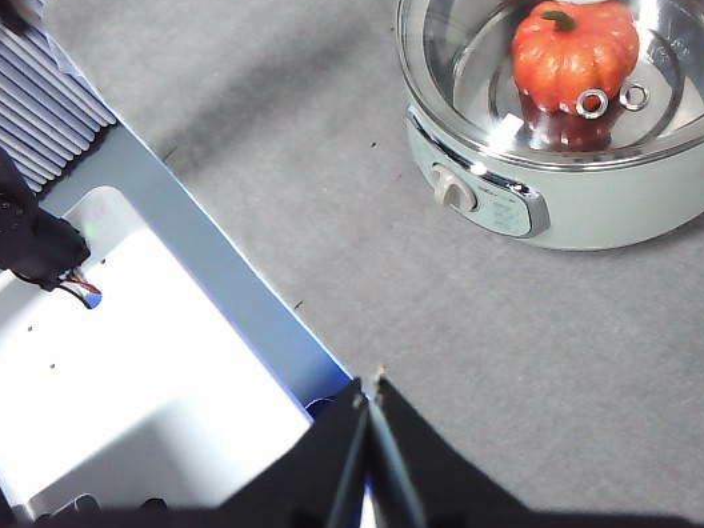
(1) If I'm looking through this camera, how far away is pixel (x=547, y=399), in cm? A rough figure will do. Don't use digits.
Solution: forty-one centimetres
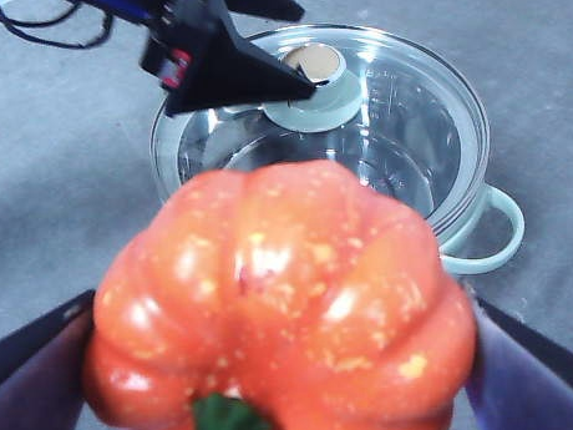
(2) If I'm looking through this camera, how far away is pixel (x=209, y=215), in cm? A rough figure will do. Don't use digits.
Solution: ten centimetres
